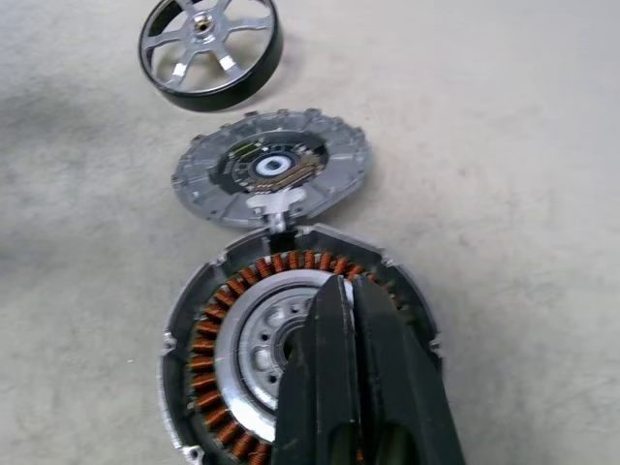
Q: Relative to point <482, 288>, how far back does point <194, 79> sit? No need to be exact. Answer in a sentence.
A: Taking point <482, 288> as the reference, point <194, 79> is farther away by 61 millimetres.
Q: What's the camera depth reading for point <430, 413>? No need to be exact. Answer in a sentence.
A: Measured from the camera, point <430, 413> is 60 millimetres away.
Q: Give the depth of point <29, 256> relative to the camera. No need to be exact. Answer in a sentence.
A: From the lens, point <29, 256> is about 151 millimetres away.
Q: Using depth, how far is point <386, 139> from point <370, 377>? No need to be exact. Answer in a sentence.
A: distance from point <386, 139> to point <370, 377> is roughly 151 millimetres
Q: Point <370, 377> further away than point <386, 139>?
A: No
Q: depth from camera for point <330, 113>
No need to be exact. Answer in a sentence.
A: The distance from the camera to point <330, 113> is 204 millimetres.
